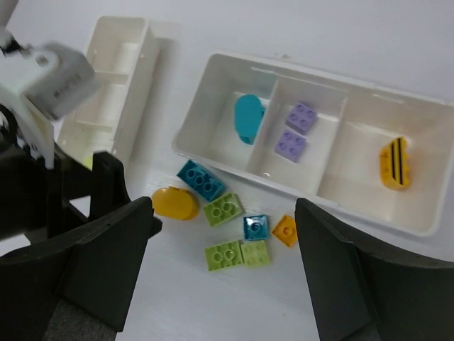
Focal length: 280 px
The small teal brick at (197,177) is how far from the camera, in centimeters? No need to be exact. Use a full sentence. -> The small teal brick at (197,177) lies at roughly 39 centimeters from the camera.
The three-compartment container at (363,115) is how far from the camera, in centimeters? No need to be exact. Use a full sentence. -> The three-compartment container at (363,115) lies at roughly 36 centimeters from the camera.
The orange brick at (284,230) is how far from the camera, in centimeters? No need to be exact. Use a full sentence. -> The orange brick at (284,230) lies at roughly 36 centimeters from the camera.
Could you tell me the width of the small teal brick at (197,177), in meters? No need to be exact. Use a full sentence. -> From the image, the width of the small teal brick at (197,177) is estimated at 0.03 meters.
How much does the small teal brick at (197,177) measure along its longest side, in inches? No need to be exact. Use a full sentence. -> A ruler laid along the small teal brick at (197,177) would read about 3 inches.
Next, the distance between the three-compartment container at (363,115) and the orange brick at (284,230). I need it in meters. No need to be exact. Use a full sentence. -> Going straight from the three-compartment container at (363,115) to the orange brick at (284,230) covers 0.18 meters.
